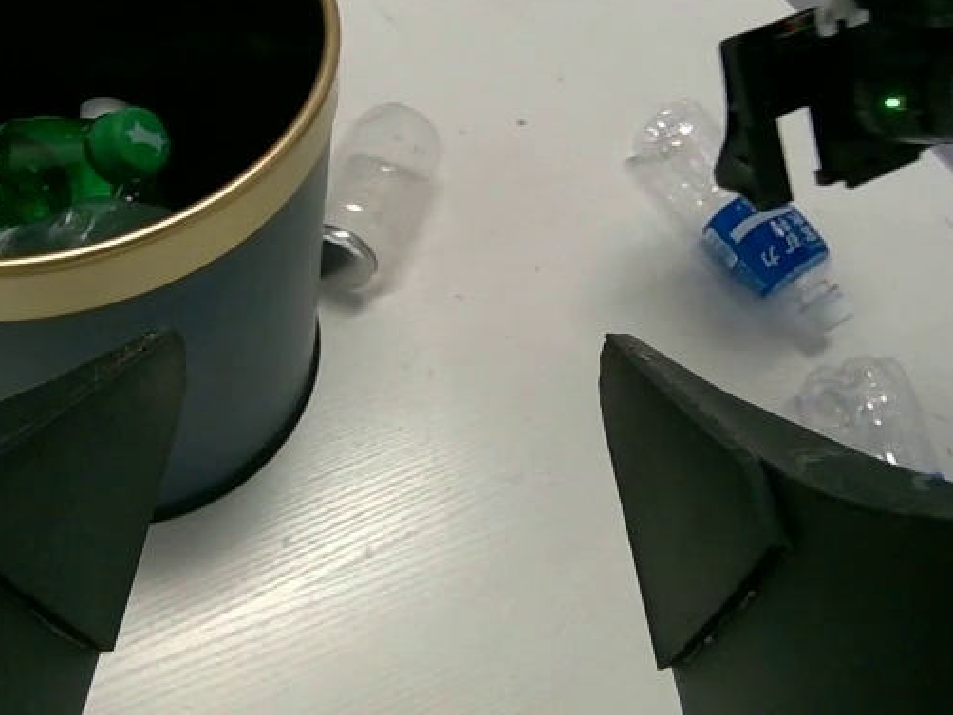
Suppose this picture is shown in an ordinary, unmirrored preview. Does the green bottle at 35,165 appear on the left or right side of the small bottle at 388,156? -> left
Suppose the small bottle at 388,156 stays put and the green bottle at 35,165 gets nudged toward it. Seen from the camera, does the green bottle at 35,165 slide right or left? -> right
